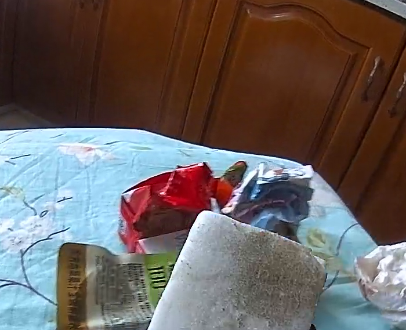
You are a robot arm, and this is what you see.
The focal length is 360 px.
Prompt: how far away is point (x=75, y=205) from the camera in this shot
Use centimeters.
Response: 31.7cm

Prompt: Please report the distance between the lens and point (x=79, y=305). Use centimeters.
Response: 18.0cm

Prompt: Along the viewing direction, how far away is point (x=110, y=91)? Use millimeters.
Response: 1095mm

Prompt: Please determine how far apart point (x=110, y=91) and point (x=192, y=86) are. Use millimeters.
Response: 296mm

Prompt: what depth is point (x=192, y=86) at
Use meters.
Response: 0.946m

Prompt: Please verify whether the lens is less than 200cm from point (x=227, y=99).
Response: yes

